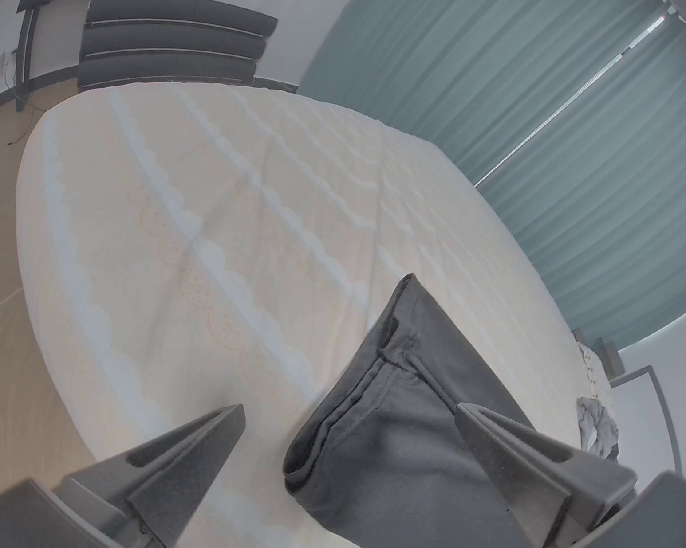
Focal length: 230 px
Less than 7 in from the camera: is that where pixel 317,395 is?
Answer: Yes.
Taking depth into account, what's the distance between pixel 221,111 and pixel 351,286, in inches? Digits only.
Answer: 10
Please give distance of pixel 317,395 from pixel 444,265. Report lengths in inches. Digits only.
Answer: 10
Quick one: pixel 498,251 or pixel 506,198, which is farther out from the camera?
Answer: pixel 506,198
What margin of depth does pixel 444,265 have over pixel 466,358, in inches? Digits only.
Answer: 4
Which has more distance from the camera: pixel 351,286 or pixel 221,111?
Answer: pixel 221,111
